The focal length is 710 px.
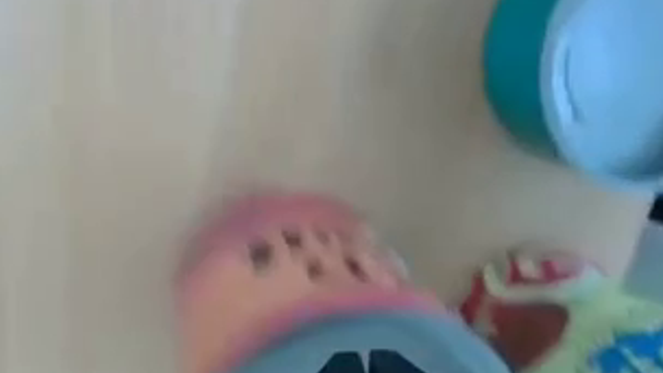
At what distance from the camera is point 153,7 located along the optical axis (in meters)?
0.175

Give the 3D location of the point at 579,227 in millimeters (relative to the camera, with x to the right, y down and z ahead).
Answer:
(77, 14, 225)

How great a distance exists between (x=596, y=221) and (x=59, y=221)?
0.161m

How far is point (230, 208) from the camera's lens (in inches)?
7.55

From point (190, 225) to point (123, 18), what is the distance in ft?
0.181

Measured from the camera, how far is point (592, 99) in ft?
0.606

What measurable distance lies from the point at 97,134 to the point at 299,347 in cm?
9.0

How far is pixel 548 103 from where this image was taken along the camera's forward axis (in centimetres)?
17.7

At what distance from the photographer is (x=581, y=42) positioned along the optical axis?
0.596 feet

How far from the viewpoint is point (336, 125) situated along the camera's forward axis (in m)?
0.194

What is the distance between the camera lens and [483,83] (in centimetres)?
20.5

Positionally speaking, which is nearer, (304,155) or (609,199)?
(304,155)

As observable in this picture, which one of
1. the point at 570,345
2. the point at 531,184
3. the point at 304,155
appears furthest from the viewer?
the point at 531,184

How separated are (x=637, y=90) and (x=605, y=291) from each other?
0.173 ft

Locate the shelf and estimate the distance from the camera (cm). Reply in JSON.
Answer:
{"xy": [31, 123], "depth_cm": 17.6}

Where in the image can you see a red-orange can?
(282, 308)

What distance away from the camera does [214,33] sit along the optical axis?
7.08 inches

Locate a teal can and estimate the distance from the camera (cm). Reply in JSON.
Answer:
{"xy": [653, 46], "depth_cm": 18.5}

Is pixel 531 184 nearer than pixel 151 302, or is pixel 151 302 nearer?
pixel 151 302

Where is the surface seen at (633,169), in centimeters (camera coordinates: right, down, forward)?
(7.8, -0.4, 18.9)
